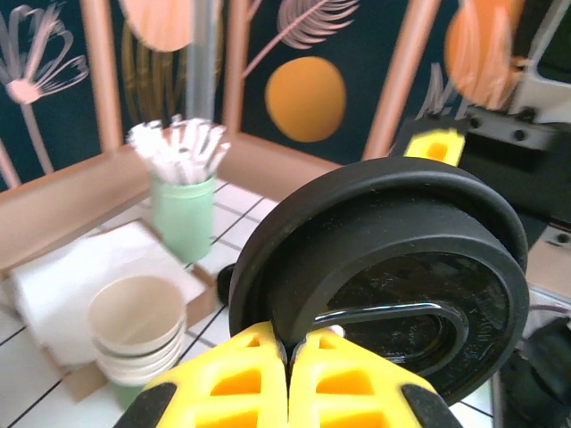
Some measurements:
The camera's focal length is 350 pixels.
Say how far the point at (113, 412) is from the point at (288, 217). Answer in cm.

roughly 43.4 cm

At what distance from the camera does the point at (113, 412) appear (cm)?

The camera is 39.8 cm from the point at (113, 412).

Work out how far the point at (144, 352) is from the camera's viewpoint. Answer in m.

Somewhere near 0.309 m.

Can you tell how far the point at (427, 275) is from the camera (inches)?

3.5 in.

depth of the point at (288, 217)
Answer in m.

0.081 m, roughly.

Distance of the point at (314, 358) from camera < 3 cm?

no

